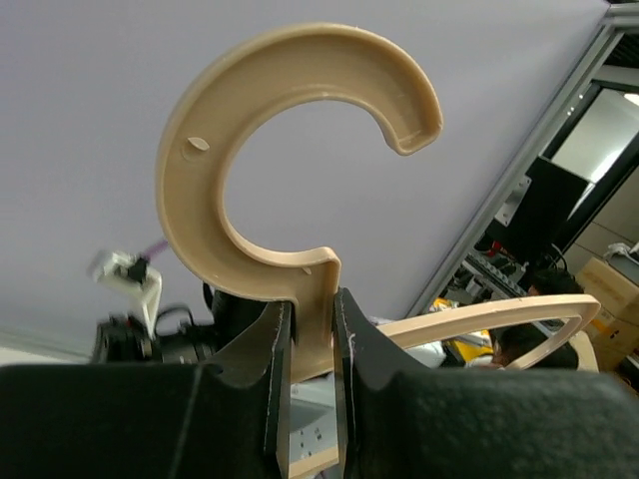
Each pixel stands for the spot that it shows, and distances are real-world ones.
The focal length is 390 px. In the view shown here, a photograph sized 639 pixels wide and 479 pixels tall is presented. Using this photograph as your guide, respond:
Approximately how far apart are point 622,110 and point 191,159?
3215 mm

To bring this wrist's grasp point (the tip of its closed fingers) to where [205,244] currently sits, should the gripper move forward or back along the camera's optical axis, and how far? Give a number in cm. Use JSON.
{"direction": "back", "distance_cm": 4.8}

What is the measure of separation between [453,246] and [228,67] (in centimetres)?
77.4

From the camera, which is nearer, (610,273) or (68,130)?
(68,130)

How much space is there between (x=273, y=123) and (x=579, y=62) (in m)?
0.523

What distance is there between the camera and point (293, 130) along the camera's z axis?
0.646 metres

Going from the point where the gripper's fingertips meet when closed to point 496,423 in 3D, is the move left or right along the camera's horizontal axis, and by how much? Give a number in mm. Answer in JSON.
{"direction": "right", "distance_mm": 16}

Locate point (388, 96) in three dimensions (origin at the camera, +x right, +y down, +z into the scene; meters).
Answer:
(0.016, -0.036, 0.094)

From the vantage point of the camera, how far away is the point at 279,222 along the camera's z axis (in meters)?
0.724

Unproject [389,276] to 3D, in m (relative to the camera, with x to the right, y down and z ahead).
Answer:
(0.144, 0.071, 0.817)

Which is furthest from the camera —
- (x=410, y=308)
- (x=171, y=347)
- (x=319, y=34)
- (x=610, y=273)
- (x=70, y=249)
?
(x=610, y=273)

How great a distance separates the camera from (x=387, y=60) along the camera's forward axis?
0.289 ft

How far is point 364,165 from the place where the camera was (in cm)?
69.0

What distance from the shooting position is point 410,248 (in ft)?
2.585

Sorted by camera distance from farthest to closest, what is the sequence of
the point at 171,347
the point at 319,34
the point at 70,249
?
the point at 70,249 > the point at 171,347 > the point at 319,34

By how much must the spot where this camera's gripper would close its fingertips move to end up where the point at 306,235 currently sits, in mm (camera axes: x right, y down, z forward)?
(-27, -35, 595)

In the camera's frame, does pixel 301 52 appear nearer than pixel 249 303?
Yes

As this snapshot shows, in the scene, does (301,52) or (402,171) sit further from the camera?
(402,171)

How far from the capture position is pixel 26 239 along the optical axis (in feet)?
2.269

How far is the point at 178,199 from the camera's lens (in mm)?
91

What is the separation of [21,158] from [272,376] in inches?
29.32

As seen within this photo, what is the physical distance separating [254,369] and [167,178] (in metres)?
0.048

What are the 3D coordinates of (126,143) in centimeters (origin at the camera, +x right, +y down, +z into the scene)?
(-31.7, -16.3, 63.0)

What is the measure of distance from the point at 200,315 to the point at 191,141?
2.564 ft

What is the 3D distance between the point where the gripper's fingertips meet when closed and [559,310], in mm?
150

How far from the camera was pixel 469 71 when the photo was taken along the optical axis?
2.074 feet

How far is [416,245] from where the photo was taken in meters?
0.787
